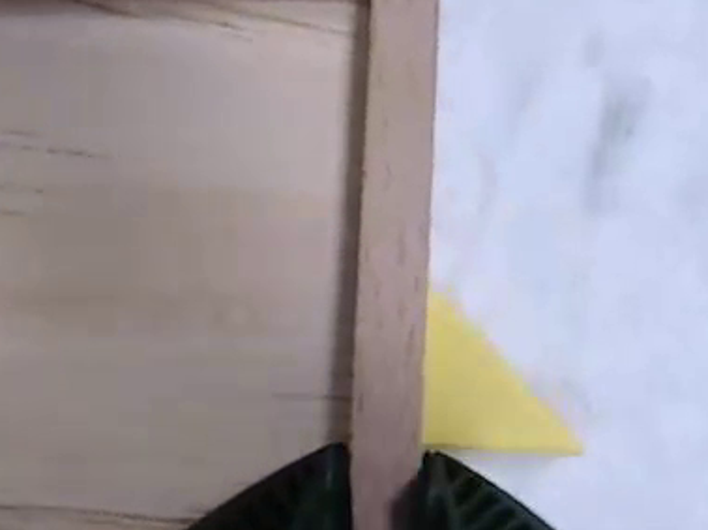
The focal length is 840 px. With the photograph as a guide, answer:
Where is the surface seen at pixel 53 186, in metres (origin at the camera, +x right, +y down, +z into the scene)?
(-0.047, -0.012, 0.138)

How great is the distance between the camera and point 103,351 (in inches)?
5.31

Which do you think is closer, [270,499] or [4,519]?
[270,499]

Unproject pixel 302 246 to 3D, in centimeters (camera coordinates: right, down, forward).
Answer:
(-0.8, -0.3, 13.4)

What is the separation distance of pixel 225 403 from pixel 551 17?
0.09m

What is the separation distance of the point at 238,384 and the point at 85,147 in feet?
0.15

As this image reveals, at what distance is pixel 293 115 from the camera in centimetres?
13.7

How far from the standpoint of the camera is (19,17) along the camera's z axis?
142 mm

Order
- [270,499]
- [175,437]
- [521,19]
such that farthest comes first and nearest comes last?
[521,19]
[175,437]
[270,499]

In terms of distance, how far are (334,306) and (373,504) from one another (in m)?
0.03

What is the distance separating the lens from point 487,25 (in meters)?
0.15

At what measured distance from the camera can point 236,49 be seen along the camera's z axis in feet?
0.45

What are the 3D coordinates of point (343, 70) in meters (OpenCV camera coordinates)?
(-0.001, -0.031, 0.137)

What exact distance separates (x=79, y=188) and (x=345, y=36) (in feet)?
0.16

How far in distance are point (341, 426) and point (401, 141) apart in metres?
0.04

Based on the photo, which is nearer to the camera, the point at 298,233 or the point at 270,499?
the point at 270,499

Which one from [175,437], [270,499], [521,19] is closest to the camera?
[270,499]

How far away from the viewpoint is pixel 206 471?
0.432ft

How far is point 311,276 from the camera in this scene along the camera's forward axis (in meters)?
0.13

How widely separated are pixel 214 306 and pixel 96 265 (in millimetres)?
20

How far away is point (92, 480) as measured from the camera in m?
0.13

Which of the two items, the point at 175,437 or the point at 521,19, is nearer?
the point at 175,437

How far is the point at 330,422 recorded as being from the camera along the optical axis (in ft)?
0.43
